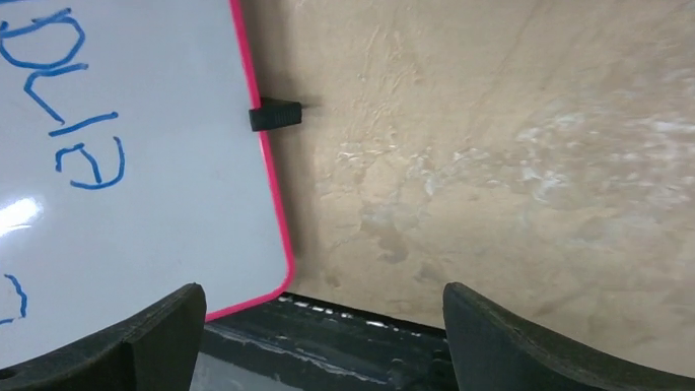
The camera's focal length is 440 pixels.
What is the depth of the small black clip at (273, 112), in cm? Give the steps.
Physical size: about 3.1 cm
Edges: (250, 115), (301, 110)
Apparent size = sqrt((301 - 250)^2 + (115 - 110)^2) = 51 px
Distance = focal length * physical size / apparent size = 440 * 3.1 / 51 = 26.7 cm
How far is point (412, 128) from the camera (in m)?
0.255
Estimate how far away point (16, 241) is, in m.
0.253
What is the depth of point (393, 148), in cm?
26.7
